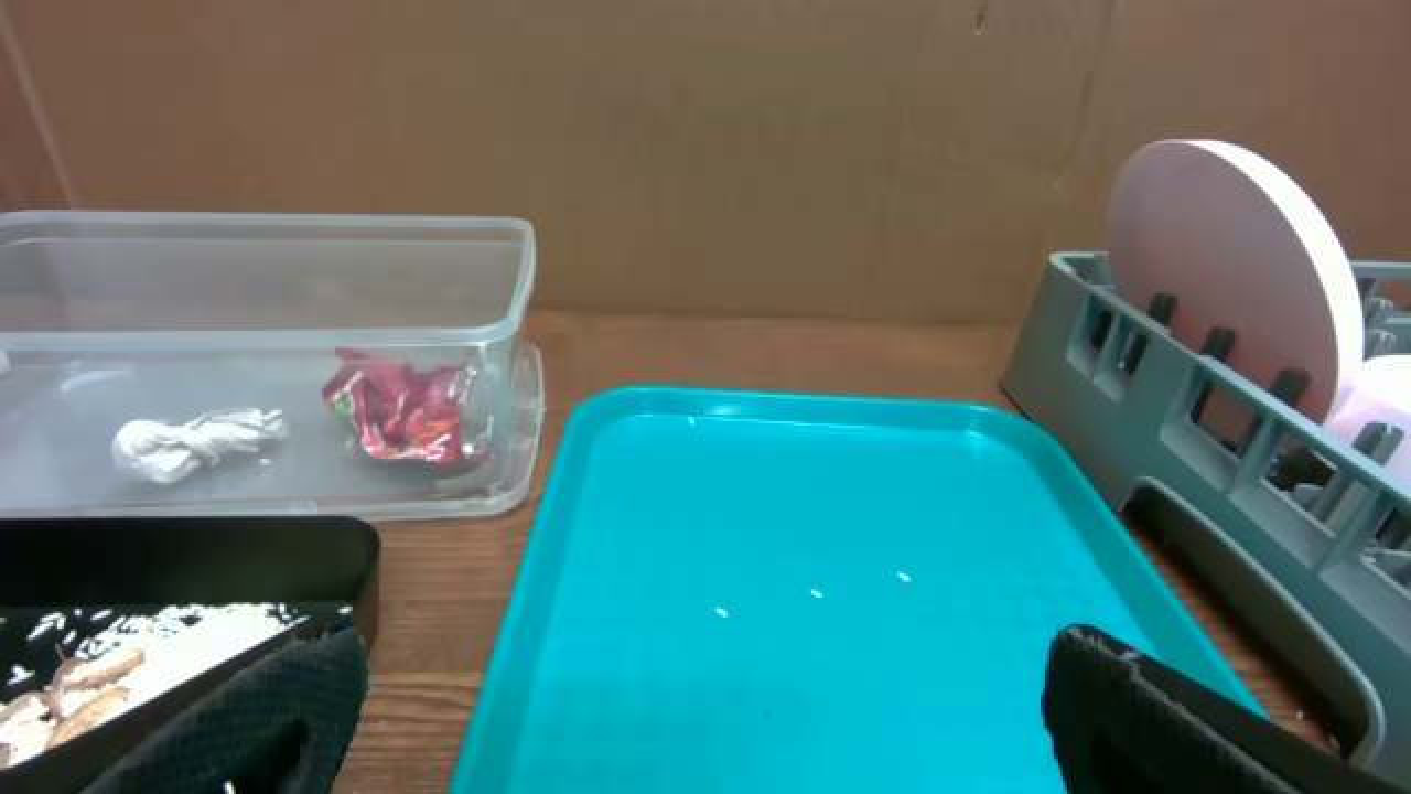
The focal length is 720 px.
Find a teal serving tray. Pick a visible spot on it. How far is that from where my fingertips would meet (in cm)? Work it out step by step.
Where the fingertips would meet: pixel (700, 652), depth ≈ 9.5 cm
Teal serving tray: pixel (816, 561), depth ≈ 35.4 cm
Forward = object depth − fingertip depth = 35.4 − 9.5 = 25.9 cm
Right of the fingertips ≈ 5.5 cm
Down from the fingertips ≈ 4.6 cm
Distance = √(forward² + right² + down²) = √(25.9² + 5.5² + 4.6²) = 26.9 cm
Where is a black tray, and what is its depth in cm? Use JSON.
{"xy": [84, 563], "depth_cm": 29.5}
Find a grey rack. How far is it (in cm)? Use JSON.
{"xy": [1290, 541], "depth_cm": 31.0}
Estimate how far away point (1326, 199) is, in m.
0.616
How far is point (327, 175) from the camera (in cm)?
54.4
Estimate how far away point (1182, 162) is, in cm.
37.7
